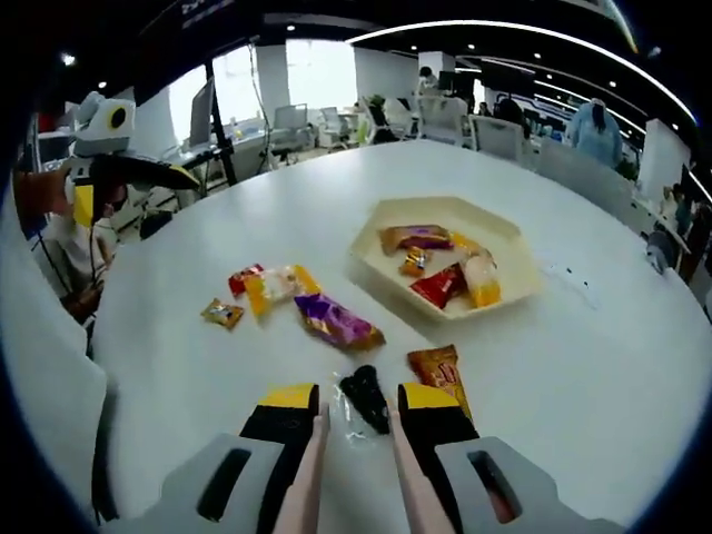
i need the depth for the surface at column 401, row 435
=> Approximately 6.9 cm.
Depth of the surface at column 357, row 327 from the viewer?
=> Approximately 16.5 cm.
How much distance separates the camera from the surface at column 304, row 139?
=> Approximately 224.3 cm.
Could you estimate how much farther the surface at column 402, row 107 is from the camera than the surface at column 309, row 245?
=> Approximately 227.9 cm.
